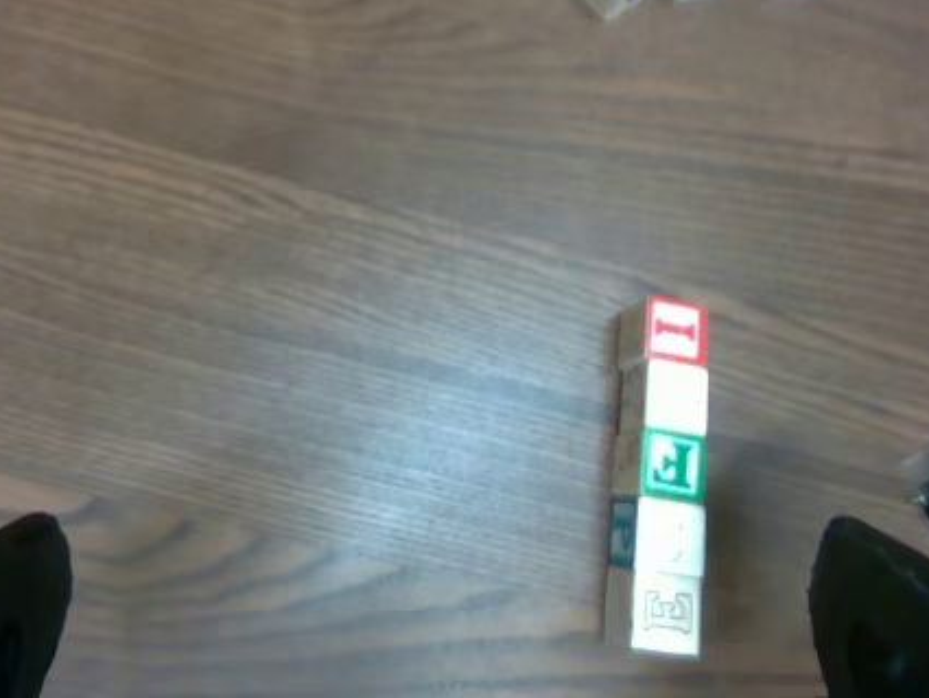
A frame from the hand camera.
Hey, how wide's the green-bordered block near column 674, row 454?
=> 2.9 cm
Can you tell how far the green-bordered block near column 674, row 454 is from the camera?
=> 30.9 cm
